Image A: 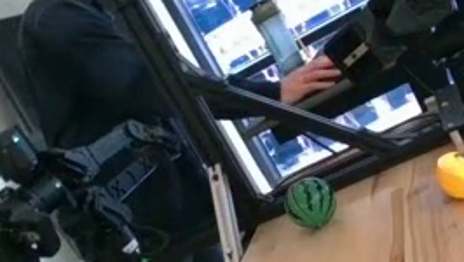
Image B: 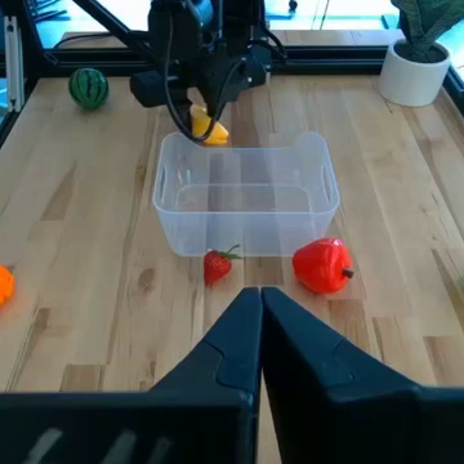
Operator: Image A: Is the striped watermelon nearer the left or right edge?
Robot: right
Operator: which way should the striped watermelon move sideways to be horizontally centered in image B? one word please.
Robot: right
